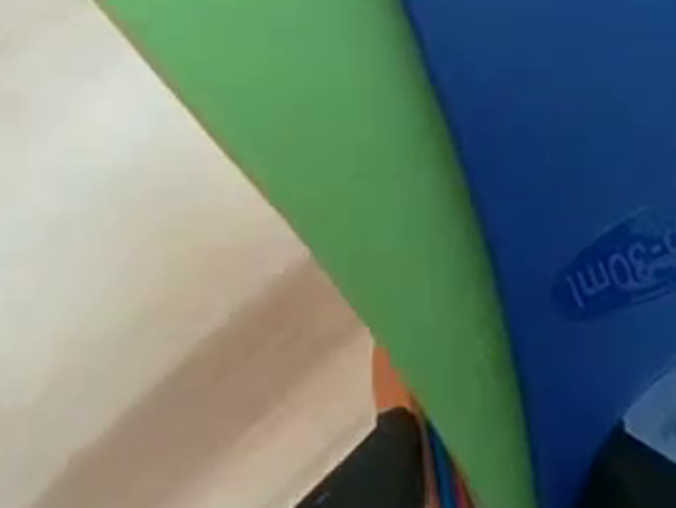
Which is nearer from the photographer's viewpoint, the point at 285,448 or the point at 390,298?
the point at 390,298

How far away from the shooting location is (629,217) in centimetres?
8.3

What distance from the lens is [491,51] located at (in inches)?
3.16

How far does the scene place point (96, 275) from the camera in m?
0.23

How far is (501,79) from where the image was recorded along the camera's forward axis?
81 mm

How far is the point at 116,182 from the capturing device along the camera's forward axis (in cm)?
23.7

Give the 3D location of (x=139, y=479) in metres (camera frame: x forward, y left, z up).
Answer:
(0.233, 0.055, -0.064)

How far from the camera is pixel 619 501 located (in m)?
0.08

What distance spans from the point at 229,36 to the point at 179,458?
178 mm

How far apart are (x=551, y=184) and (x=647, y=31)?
0.02 meters

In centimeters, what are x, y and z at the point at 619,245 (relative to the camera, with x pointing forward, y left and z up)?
(8.3, -3.0, 0.1)

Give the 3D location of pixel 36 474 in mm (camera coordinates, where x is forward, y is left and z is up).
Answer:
(226, 81, -60)

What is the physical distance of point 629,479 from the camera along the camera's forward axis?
79mm

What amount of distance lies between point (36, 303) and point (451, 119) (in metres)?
0.18

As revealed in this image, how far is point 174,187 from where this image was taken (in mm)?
241

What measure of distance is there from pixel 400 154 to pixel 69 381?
6.87 inches

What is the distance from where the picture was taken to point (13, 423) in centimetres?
22.6

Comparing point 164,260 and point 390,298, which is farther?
point 164,260

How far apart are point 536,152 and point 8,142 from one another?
0.607 ft

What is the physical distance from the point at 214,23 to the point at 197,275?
0.17 metres

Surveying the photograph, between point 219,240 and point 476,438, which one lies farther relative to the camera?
point 219,240
